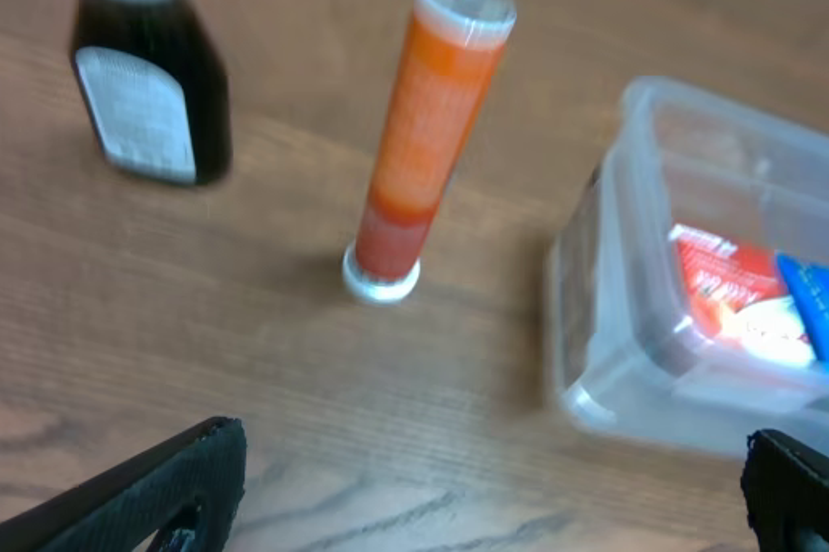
From the end effector fingertips to the orange tube bottle it is 10.6 centimeters.
From the end effector fingertips to the container at column 718, row 168 it is 20.8 centimeters.
